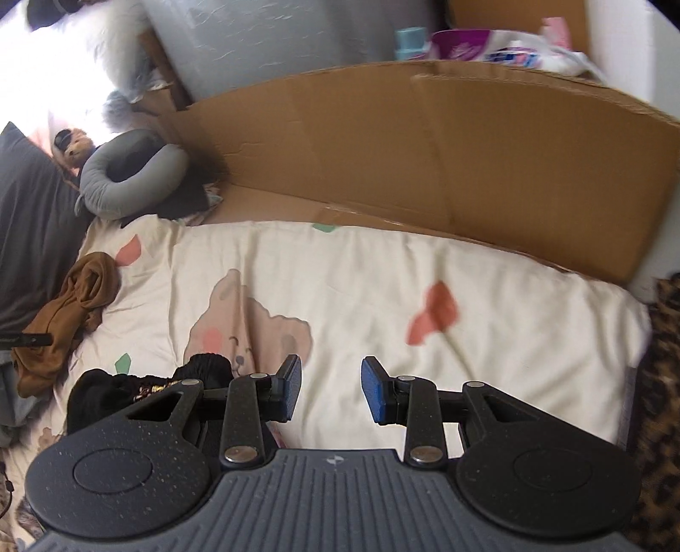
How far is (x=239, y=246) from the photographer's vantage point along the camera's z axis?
0.459 metres

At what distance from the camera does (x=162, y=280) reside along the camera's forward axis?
48.2cm

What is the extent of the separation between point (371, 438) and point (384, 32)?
0.489 m

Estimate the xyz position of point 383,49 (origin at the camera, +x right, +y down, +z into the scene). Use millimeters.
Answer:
(60, -327, 339)

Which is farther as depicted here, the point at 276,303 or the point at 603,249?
the point at 276,303

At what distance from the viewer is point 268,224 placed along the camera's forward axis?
0.471 meters

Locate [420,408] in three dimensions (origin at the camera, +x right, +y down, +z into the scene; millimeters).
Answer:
(21, 30, 75)

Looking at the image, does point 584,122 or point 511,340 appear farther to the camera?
point 511,340

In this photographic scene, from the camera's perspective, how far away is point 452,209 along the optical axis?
0.344 meters

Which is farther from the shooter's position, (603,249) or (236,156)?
(236,156)

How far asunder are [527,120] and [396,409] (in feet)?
0.757

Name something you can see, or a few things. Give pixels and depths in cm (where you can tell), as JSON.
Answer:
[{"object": "bedspread", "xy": [382, 288], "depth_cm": 33.9}, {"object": "brown garment", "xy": [72, 314], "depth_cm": 44.4}, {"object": "leopard-print fabric", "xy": [662, 382]}, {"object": "black garment", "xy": [135, 389]}]

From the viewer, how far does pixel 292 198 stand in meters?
0.551

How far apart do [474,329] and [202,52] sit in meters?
0.597

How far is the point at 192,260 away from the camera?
1.584 feet

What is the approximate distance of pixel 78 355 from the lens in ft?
1.424

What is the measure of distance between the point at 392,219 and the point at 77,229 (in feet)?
2.334

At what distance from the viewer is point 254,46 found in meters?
0.356
